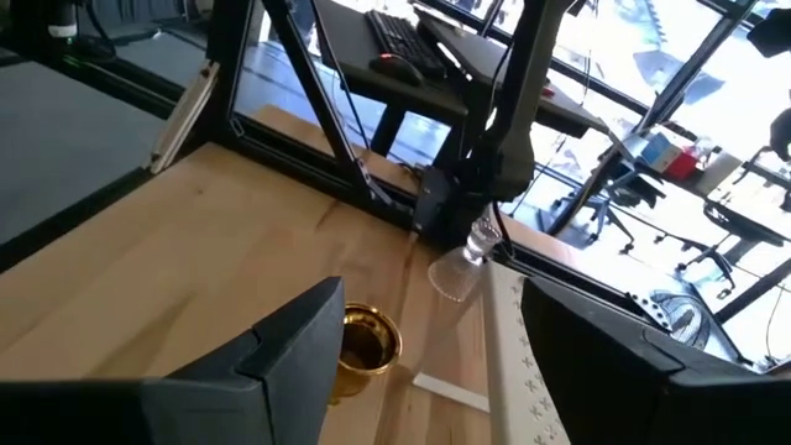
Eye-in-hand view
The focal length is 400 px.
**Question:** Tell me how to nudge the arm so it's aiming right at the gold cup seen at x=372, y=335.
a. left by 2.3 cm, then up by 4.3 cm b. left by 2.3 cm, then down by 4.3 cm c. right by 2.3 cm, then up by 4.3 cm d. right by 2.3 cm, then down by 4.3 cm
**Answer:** b

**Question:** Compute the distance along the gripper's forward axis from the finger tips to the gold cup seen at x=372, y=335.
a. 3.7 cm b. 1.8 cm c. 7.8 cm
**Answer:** a

